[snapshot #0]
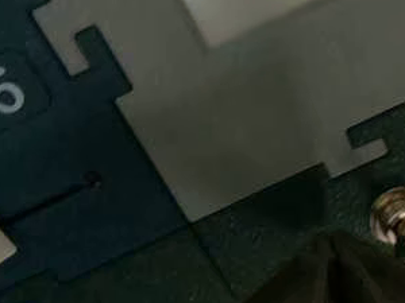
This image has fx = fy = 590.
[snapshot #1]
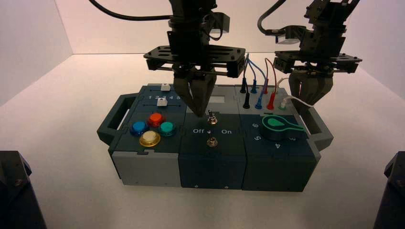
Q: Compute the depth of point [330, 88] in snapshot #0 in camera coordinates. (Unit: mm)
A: ~137mm
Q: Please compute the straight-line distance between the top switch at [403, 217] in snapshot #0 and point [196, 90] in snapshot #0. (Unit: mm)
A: ~61mm
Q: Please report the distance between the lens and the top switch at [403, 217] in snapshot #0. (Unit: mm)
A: ~145mm
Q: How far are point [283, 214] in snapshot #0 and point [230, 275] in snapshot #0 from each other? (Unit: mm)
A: ~22mm
